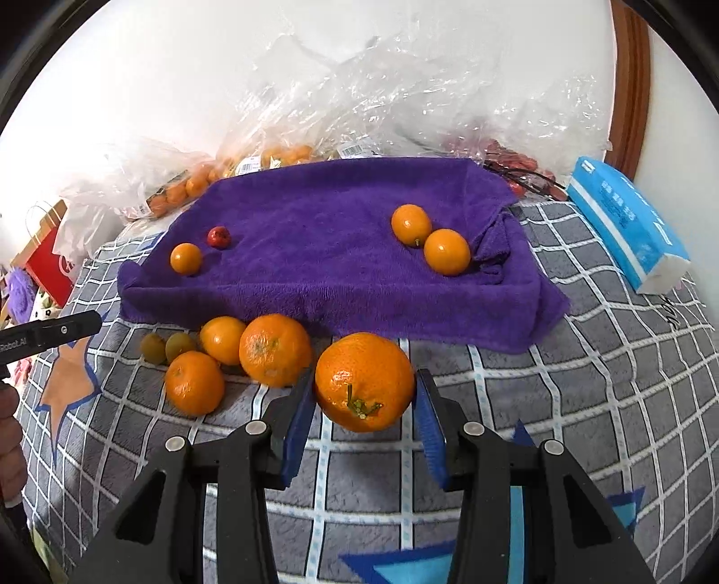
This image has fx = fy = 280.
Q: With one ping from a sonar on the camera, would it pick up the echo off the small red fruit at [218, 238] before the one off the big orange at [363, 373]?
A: no
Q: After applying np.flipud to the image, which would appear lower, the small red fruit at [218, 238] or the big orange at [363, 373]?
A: the small red fruit
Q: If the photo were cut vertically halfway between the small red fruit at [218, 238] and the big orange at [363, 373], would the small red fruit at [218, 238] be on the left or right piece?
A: left
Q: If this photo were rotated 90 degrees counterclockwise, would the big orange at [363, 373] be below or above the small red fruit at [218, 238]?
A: above
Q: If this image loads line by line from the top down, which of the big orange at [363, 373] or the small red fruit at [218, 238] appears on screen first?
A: the small red fruit
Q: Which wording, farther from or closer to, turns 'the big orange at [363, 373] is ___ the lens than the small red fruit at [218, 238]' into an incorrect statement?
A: farther from
